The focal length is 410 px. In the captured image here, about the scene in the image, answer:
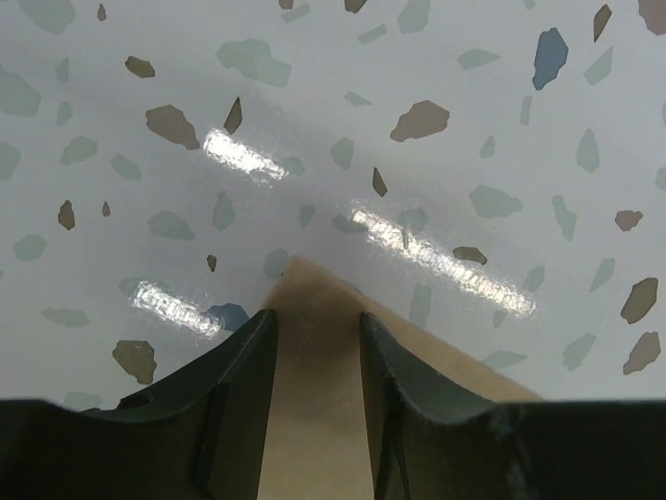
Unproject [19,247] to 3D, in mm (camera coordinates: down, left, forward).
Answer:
(-2, 117, 147)

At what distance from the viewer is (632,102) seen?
15.3 cm

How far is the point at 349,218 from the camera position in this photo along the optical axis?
6.01 inches

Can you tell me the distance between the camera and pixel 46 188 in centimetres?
14.5

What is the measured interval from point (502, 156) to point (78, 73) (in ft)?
0.510

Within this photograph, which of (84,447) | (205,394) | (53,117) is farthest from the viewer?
(53,117)

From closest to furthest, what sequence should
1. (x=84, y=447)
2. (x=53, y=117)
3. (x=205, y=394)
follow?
(x=84, y=447), (x=205, y=394), (x=53, y=117)

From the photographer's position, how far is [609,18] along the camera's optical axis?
14.8 cm

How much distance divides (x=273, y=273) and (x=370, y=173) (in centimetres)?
5.2

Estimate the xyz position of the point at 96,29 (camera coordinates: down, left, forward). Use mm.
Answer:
(-77, 84, 139)

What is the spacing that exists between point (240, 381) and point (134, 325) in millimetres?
85

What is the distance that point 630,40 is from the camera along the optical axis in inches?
5.90

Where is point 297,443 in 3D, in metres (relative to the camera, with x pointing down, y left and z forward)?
(0.077, 0.017, 0.163)

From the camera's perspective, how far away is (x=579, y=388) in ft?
0.550

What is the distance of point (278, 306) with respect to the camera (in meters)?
0.155

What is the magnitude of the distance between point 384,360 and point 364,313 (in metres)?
0.056

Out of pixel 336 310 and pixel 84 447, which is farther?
pixel 336 310

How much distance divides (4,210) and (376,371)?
146 millimetres

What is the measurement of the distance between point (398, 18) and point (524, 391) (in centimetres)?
15.3

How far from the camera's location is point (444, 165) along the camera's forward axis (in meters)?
0.152

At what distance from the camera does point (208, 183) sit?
14.8 cm

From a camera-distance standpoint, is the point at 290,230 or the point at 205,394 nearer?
the point at 205,394

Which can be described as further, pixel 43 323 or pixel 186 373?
pixel 43 323
